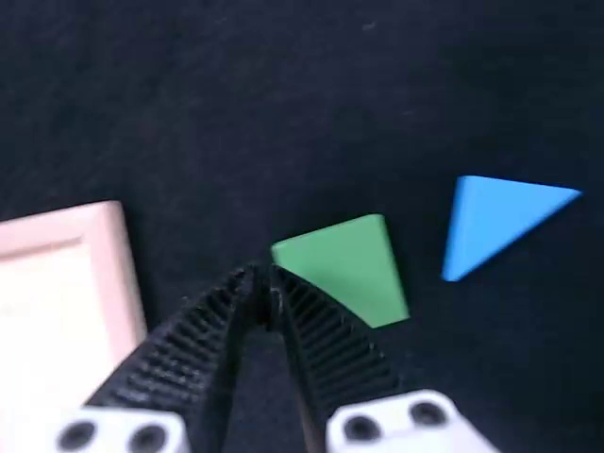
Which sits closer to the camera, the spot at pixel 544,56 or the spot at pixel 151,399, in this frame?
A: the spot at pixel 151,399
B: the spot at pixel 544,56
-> A
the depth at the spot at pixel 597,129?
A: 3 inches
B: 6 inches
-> B
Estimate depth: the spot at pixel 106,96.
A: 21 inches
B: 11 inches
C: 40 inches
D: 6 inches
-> D
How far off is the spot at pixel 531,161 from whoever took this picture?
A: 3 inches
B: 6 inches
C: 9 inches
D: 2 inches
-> B
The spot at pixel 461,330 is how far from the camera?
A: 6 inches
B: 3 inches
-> A
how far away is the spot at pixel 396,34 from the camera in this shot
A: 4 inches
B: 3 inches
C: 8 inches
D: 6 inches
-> D
